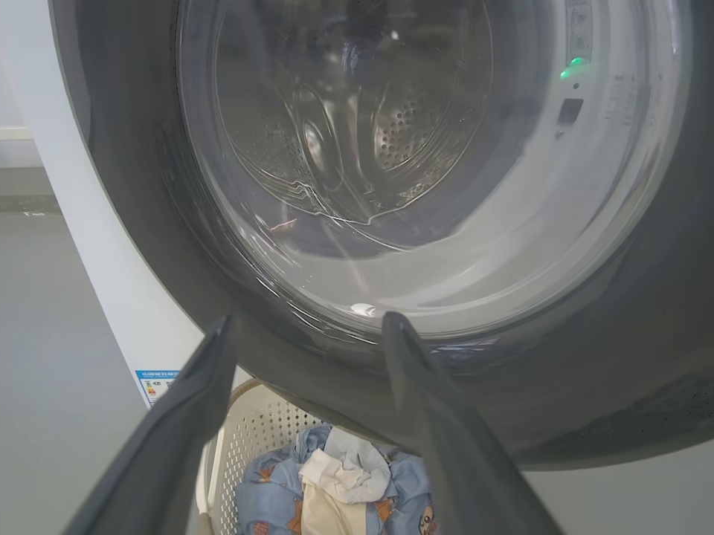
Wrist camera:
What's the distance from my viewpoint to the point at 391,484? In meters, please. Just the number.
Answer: 0.430
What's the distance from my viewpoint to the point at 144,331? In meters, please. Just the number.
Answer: 0.405
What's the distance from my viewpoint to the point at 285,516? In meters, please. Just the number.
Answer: 0.394
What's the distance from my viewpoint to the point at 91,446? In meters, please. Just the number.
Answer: 0.477
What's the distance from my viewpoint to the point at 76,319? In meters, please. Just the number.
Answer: 0.658
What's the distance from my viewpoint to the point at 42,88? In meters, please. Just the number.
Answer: 0.256
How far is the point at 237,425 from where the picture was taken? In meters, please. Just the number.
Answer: 0.433
